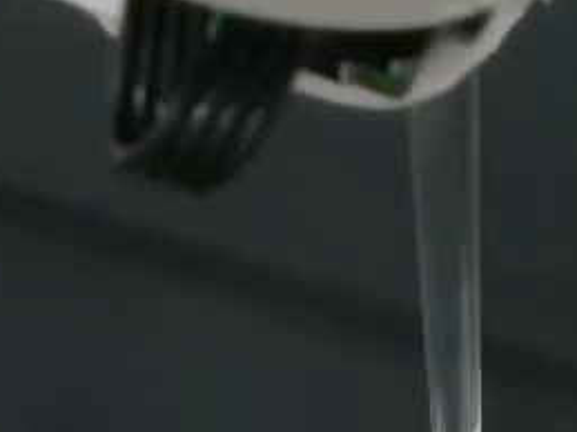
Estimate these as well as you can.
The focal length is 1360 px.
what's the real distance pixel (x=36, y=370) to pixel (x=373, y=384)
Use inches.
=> Best guess: 5.1 in.
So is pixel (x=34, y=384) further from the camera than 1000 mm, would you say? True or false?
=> False
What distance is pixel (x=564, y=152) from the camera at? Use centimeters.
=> Approximately 64.9 cm.
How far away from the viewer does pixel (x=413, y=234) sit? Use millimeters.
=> Its depth is about 597 mm.
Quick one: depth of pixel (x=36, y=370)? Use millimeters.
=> I'd say 516 mm.
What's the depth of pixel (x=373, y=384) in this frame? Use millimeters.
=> Depth: 526 mm.
